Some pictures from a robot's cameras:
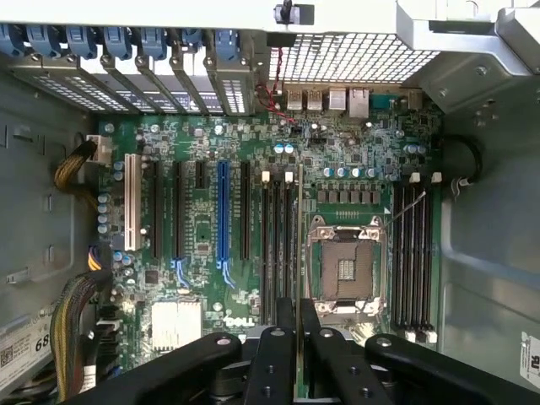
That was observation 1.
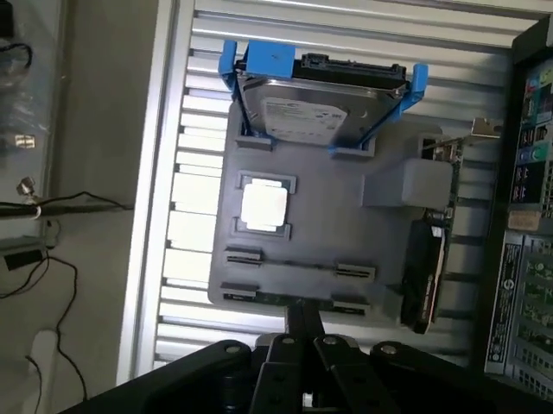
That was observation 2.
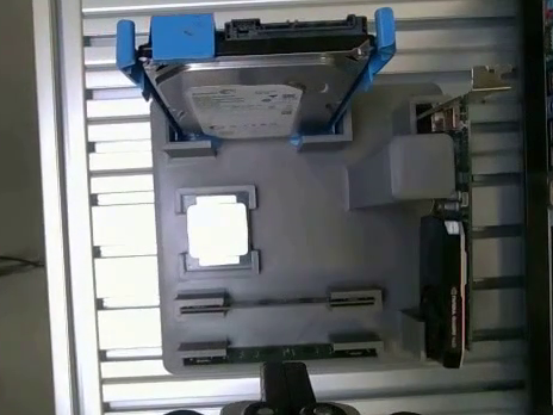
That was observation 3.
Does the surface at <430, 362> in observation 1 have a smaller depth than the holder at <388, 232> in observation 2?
yes

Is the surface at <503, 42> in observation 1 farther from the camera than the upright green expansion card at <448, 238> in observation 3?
no

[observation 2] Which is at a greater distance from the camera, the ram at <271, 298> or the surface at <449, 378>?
the ram at <271, 298>

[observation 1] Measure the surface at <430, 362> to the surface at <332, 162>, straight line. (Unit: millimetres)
239 millimeters

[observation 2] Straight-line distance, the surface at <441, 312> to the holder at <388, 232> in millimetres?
105 millimeters

